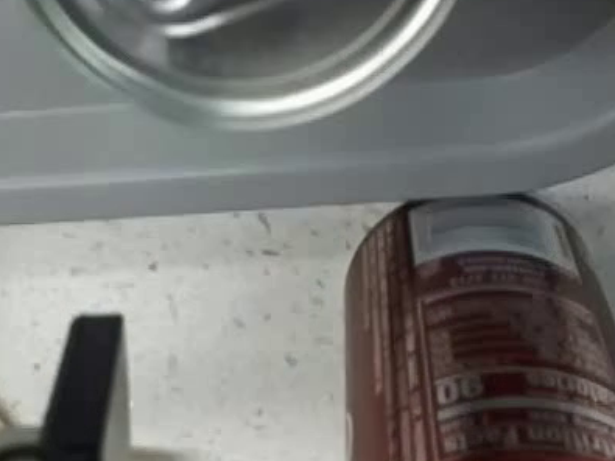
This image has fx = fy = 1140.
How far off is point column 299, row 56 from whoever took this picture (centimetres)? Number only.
16.2
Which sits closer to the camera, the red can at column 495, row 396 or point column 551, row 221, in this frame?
red can at column 495, row 396
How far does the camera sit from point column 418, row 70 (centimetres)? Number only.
24.4
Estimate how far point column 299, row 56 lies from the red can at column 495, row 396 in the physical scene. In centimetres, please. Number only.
6.8
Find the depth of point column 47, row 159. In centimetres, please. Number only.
24.5
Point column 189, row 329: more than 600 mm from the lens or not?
Nope
